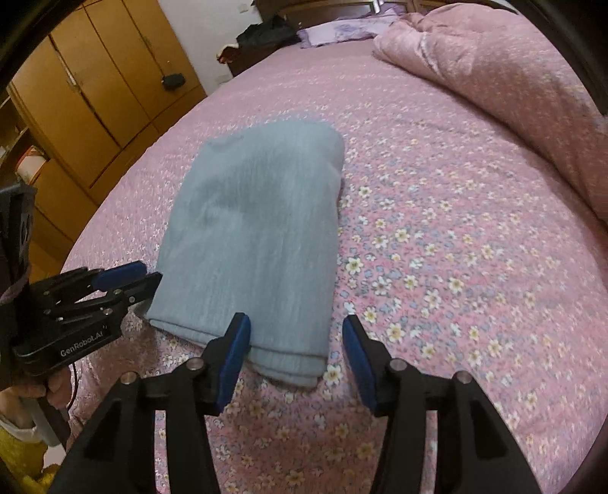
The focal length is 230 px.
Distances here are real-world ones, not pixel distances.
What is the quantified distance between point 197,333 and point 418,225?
15.1cm

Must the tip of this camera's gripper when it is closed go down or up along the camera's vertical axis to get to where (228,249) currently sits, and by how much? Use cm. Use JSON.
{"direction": "up", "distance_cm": 4.2}

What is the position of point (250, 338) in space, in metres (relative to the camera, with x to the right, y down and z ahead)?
(-0.022, 0.038, 0.107)

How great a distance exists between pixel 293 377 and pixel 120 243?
0.281 meters

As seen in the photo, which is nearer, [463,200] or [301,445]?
[301,445]

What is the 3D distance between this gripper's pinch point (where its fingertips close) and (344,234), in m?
0.063

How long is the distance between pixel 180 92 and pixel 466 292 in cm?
245.2

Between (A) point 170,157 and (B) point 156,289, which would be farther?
(A) point 170,157

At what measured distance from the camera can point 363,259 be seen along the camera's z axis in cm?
13.3

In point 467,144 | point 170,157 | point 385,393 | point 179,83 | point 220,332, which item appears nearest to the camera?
point 385,393

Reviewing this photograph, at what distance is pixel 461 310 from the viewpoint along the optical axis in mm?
98

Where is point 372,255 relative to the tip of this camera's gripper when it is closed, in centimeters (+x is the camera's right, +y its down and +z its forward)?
(4.5, -3.8, 0.3)

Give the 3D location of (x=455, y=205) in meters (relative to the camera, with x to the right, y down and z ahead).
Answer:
(0.112, -0.037, 0.131)

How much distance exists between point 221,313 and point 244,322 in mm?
22

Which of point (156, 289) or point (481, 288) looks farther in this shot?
point (156, 289)

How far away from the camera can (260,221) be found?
12.9 cm

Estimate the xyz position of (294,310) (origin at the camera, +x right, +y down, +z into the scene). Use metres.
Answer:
(0.000, 0.023, 0.101)

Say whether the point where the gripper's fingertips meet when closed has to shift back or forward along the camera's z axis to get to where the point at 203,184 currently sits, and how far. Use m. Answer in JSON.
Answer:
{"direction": "forward", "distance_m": 0.036}

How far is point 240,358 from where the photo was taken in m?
0.091

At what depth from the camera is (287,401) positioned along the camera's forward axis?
102 millimetres

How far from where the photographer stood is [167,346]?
137mm

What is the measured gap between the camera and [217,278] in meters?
0.130

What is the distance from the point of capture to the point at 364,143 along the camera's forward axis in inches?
7.68

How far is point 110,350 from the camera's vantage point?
0.496ft

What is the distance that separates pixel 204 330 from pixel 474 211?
0.625ft

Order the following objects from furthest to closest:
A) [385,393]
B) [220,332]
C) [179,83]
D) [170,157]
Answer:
[179,83]
[170,157]
[220,332]
[385,393]

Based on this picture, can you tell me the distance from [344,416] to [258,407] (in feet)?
0.146
